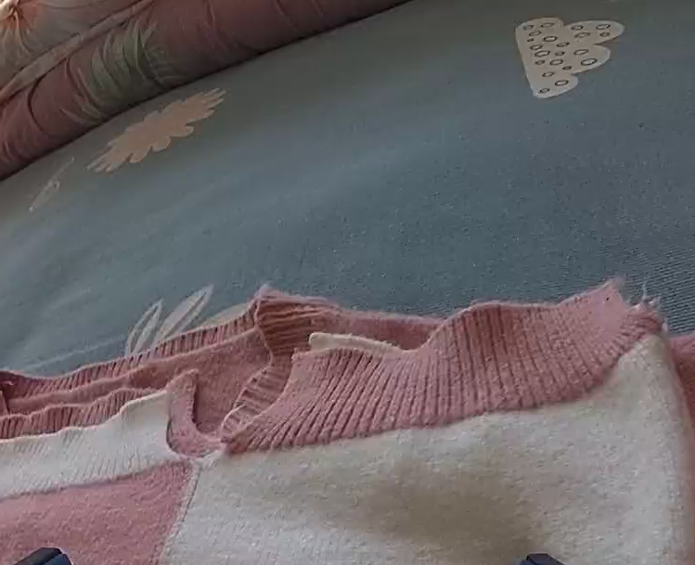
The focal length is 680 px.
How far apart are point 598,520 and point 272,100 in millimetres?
472

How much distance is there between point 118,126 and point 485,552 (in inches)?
27.62

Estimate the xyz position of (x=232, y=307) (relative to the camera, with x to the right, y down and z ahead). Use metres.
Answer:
(-0.053, 0.011, 0.315)

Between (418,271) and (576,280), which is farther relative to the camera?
(418,271)

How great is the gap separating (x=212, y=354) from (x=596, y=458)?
17.0 cm

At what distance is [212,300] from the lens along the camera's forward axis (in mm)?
330

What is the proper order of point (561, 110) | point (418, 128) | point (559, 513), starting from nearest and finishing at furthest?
point (559, 513) < point (561, 110) < point (418, 128)

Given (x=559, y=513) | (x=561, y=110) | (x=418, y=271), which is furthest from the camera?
(x=561, y=110)

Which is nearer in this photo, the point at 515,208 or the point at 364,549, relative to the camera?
the point at 364,549

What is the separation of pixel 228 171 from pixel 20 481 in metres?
0.266

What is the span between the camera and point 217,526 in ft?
0.604

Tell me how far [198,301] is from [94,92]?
1.810 feet

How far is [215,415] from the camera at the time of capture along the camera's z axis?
23.9cm

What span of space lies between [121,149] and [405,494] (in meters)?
0.567

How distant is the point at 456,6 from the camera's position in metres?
0.562

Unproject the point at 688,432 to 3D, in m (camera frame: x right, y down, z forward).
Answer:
(0.080, 0.032, 0.144)

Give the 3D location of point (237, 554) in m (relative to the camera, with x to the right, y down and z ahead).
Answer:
(-0.029, 0.073, 0.173)

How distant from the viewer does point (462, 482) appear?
16.1 centimetres

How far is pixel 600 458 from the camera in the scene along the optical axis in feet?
0.487

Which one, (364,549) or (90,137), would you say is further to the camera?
(90,137)

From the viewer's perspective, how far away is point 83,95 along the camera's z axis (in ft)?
2.556

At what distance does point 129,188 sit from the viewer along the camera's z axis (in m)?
0.533

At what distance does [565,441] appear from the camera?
158 mm
